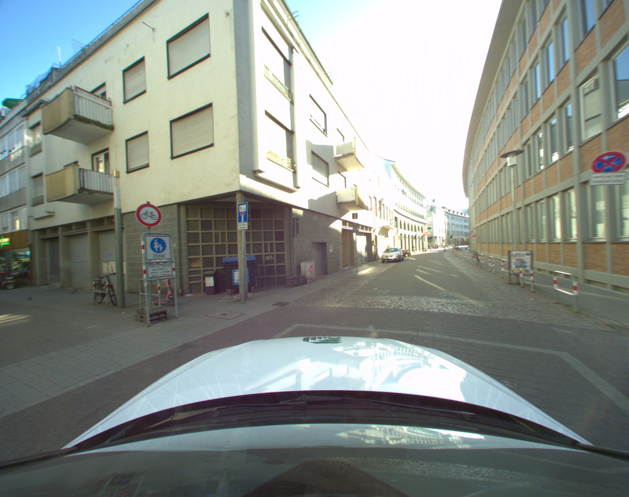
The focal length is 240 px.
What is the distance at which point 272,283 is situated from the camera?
10.6 meters

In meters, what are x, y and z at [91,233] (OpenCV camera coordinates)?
(-12.14, -0.75, 12.57)

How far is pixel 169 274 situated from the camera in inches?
237

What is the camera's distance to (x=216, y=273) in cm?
942

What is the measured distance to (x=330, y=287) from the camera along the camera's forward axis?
983 cm

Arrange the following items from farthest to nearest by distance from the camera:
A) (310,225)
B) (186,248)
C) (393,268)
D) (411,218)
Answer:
(411,218), (393,268), (310,225), (186,248)

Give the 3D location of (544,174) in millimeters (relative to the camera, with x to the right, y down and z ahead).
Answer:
(9931, -3149, 10375)

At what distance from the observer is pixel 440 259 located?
22.8 meters

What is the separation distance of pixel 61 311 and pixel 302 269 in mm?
8459

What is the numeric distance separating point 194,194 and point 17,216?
62.8 feet

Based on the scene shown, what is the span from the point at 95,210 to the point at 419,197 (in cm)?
6691

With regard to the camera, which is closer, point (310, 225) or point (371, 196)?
point (310, 225)

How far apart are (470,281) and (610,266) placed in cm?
362

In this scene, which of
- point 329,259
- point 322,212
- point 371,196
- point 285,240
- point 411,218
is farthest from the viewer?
point 411,218

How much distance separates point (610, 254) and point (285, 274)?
1075 centimetres

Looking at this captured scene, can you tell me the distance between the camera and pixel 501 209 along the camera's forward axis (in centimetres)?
1710

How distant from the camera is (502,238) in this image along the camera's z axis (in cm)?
1703

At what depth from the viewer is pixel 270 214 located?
34.7ft

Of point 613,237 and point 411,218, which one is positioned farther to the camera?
point 411,218

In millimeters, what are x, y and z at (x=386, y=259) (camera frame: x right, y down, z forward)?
(6340, 1118, 22180)

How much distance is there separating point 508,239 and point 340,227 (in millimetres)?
11408

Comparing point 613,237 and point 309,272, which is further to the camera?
point 309,272

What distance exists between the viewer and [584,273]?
7.89 meters
